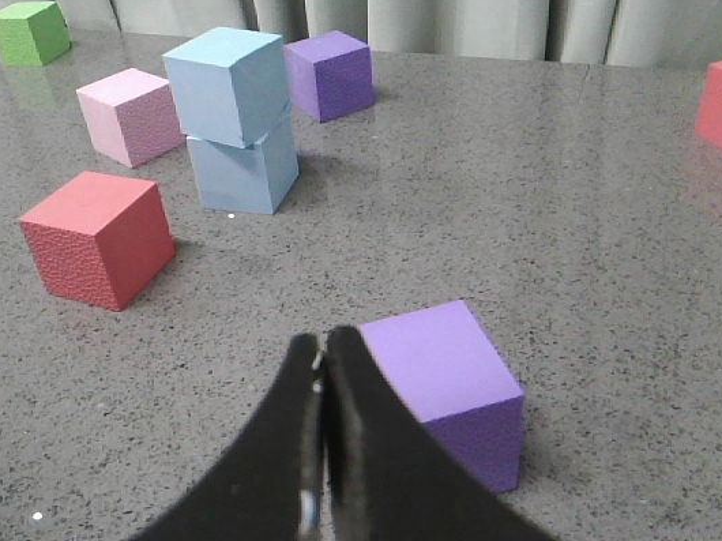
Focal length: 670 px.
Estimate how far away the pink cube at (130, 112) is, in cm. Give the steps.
Actual size ≈ 8.5 cm
Edges: (117, 73), (146, 161)
Size in the image = √((146 − 117)² + (161 − 73)²) = 93 px
Distance from the camera = focal length × actual size ÷ size in the image = 670 × 8.5 ÷ 93 = 61.2 cm
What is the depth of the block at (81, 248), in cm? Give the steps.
Actual size ≈ 8.6 cm
Edges: (36, 266), (166, 216)
Size in the image = √((166 − 36)² + (266 − 216)²) = 139 px
Distance from the camera = focal length × actual size ÷ size in the image = 670 × 8.6 ÷ 139 = 41.5 cm
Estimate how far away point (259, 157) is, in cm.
47.5
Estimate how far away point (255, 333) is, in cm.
39.7
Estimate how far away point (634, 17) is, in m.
0.641
